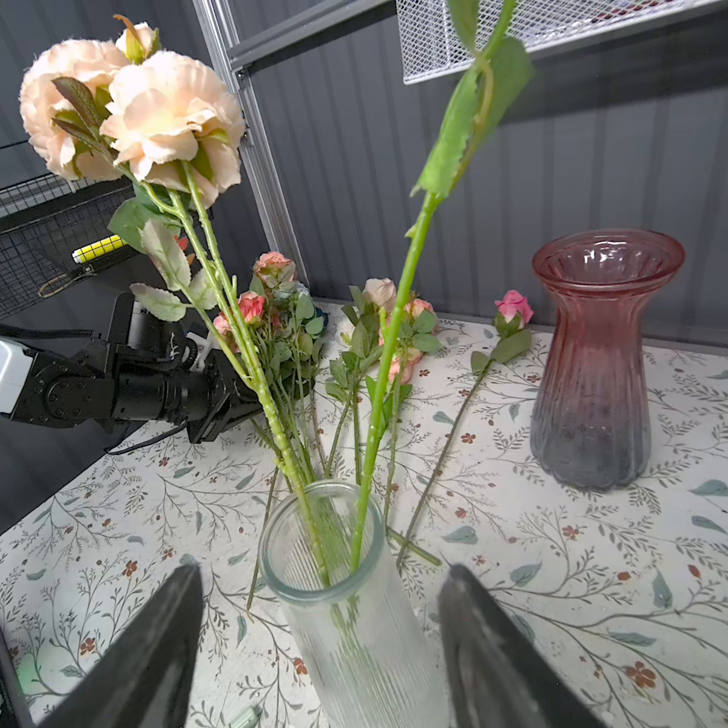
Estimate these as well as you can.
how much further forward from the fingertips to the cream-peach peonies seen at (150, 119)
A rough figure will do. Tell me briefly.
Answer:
19 cm forward.
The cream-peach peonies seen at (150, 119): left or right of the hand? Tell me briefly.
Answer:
Left.
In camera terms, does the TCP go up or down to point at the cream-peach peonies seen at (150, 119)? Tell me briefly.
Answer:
Up in the wrist-cam view.
